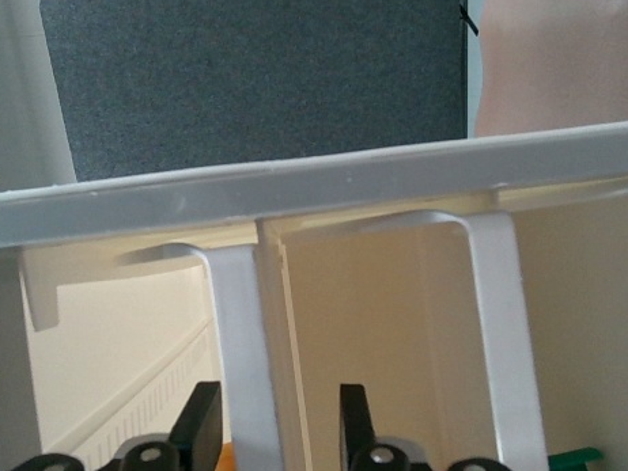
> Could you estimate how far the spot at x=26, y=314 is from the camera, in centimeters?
It's roughly 13.9 centimeters from the lens.
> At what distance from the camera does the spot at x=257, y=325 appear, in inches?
Roughly 4.9 inches.
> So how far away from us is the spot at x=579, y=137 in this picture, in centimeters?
I'd estimate 12.8 centimeters.
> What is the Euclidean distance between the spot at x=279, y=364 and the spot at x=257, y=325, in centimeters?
approx 1.4 centimeters
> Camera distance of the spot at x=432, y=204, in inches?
The spot at x=432, y=204 sits about 5.3 inches away.
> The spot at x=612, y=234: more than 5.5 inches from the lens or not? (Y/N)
Y.
